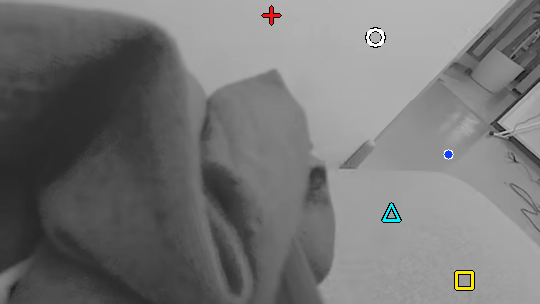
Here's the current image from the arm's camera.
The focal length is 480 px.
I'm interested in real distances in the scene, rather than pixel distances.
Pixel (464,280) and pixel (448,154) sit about 221.7 cm from each other.
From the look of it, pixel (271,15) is 70.0 cm from the camera.
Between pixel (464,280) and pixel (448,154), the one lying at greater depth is pixel (448,154).
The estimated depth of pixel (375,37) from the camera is 89.5 cm.
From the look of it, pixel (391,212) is 60.1 cm from the camera.
